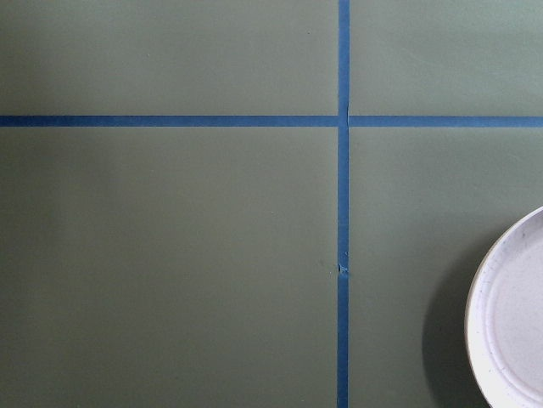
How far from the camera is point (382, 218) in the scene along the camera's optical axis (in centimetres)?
35.7

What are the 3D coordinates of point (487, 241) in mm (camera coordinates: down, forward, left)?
(32, 359, -196)

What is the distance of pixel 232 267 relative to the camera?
1.173 feet

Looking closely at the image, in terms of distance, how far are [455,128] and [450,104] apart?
0.074 feet

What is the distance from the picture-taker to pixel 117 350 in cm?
35.8

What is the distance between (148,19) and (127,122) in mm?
94

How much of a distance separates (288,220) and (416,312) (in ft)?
0.47

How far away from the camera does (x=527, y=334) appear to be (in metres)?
0.36

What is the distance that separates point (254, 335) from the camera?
358mm

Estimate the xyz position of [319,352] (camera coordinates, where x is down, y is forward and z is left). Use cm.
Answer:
(13.2, 35.9, -4.3)

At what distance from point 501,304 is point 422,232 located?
0.313 ft

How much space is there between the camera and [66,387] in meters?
0.36

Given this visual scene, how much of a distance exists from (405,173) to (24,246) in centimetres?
35.2

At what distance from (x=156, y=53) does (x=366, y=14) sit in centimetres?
19.2

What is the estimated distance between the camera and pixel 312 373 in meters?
0.36

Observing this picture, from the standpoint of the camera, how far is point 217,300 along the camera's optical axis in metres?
0.36

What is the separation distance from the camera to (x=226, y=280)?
1.174 ft

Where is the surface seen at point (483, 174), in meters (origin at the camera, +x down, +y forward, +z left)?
(-0.029, 0.357, -0.191)
